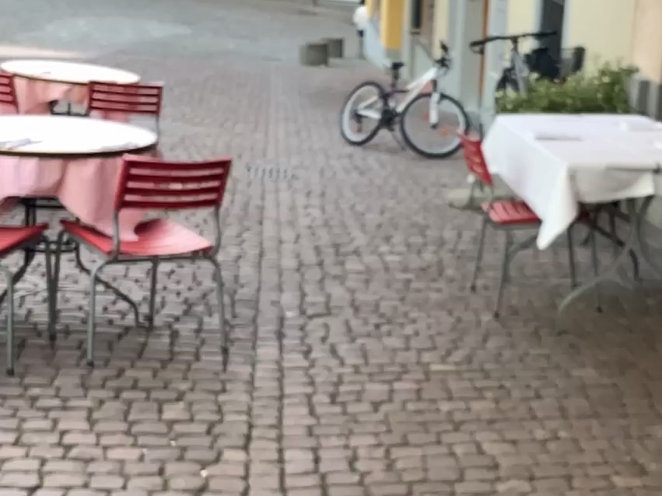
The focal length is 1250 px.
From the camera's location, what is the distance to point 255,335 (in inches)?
195

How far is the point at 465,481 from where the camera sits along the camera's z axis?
11.4ft

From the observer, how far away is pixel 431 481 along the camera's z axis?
3474mm

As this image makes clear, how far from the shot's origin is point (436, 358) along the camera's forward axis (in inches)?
183

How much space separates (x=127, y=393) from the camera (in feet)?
13.7

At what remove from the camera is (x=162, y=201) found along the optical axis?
14.9 feet
